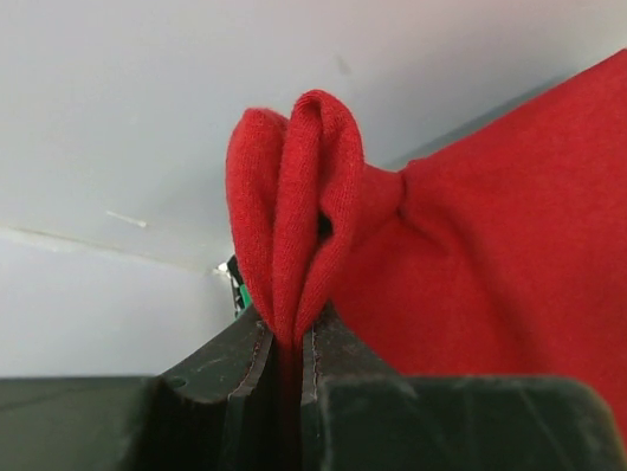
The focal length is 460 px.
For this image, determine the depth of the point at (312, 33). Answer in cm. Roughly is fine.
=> 19 cm.
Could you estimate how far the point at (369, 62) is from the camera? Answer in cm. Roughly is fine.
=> 21 cm.
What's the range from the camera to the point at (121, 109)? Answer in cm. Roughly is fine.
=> 20 cm.
